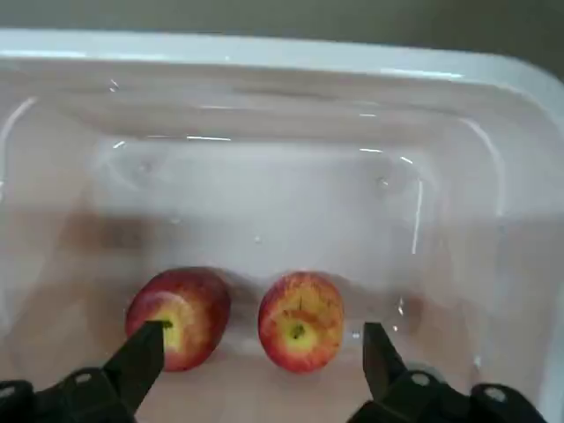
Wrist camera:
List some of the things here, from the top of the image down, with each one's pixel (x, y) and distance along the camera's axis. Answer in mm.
white plastic bin: [429, 185]; 286 mm
red apple: [193, 304]; 245 mm
red apple: [300, 321]; 243 mm

